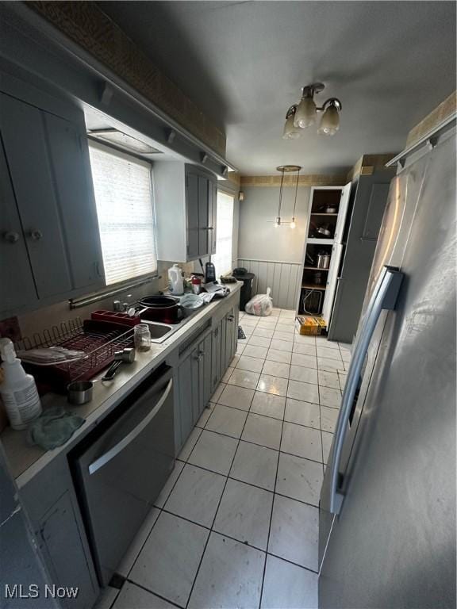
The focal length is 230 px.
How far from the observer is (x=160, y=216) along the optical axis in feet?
7.00

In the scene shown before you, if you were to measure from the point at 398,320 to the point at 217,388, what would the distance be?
6.92 ft

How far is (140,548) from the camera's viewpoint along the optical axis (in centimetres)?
124

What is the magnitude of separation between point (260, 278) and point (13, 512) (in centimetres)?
455

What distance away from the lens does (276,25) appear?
3.44 ft

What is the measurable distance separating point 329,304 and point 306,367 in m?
1.18

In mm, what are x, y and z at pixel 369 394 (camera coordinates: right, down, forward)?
(406, 260, 677)

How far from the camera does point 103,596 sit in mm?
1070

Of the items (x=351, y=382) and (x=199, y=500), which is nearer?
(x=351, y=382)

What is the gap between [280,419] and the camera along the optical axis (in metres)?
2.10

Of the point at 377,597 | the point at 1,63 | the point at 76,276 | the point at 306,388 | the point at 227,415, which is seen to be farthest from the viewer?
the point at 306,388

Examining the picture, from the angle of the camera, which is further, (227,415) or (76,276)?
(227,415)

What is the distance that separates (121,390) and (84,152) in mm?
1070

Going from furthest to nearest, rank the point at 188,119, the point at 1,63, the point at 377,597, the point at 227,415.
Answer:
the point at 227,415, the point at 188,119, the point at 1,63, the point at 377,597

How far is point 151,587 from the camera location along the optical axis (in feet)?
3.62

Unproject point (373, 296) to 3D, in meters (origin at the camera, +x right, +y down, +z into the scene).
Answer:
(0.41, -0.02, 0.67)

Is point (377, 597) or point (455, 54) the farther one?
point (455, 54)

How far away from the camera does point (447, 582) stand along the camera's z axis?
291mm

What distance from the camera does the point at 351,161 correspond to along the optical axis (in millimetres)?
3213

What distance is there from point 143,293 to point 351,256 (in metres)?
2.67

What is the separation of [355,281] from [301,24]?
8.97 ft

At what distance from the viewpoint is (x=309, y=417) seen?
213 cm

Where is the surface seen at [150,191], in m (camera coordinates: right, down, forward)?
(-0.69, -1.00, 2.07)
